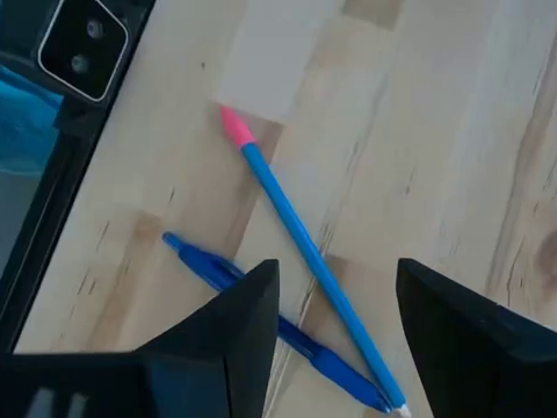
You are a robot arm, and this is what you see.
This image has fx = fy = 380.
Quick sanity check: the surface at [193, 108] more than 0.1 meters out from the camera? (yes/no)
yes
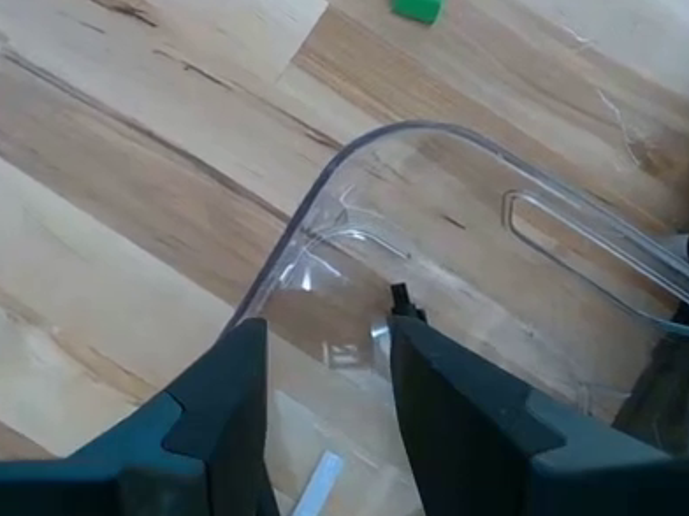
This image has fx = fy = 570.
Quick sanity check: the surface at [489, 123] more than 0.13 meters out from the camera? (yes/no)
yes
